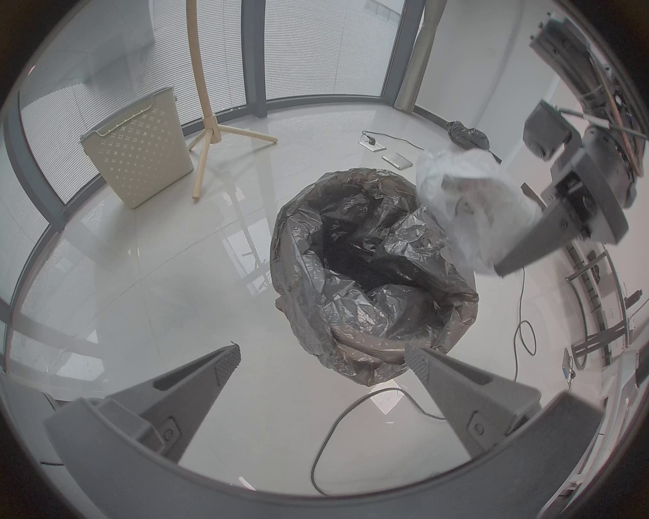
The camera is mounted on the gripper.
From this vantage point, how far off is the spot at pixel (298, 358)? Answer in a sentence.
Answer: The spot at pixel (298, 358) sits about 327 mm away.
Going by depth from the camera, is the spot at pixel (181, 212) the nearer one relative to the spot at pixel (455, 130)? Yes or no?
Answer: yes
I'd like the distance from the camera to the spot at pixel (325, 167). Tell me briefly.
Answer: 652 mm, roughly.
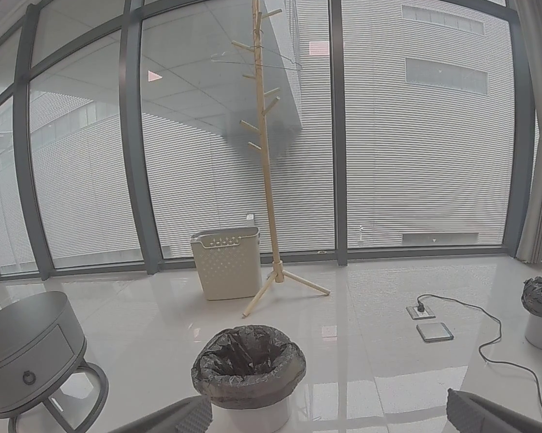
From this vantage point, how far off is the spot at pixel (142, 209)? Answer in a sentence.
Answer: The spot at pixel (142, 209) sits about 1906 mm away.
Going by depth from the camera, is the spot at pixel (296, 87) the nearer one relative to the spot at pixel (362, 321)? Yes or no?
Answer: no
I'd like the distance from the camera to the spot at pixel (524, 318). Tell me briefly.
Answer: 745 mm, roughly.
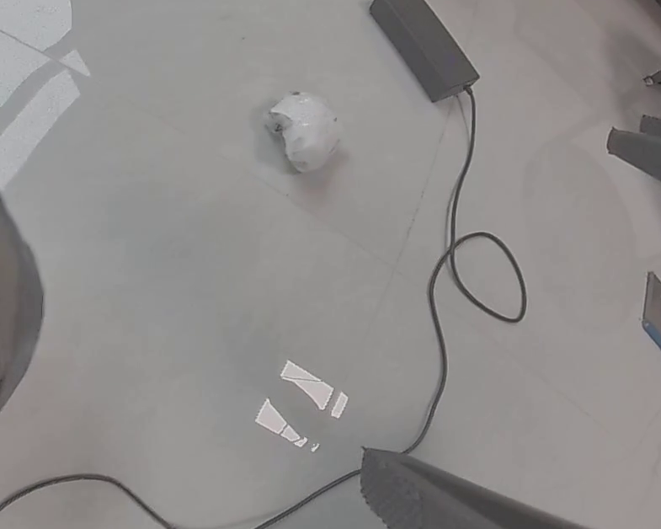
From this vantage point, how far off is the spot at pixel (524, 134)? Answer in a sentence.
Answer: The spot at pixel (524, 134) sits about 831 mm away.
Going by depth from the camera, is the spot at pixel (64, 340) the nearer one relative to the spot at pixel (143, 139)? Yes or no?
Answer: yes
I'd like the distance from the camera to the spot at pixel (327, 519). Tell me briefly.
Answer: 514 mm, roughly.
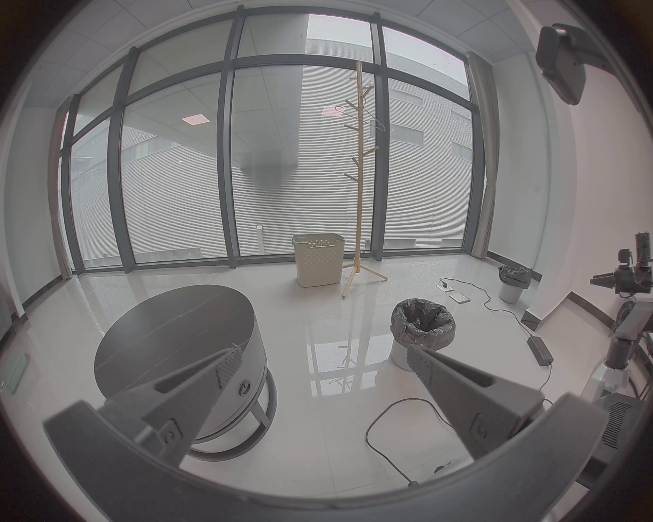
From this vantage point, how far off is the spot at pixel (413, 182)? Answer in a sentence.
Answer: The spot at pixel (413, 182) sits about 1730 mm away.
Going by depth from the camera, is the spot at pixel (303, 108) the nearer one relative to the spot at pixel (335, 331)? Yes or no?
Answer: no
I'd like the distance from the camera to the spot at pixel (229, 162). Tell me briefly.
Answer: 1369 mm, roughly.
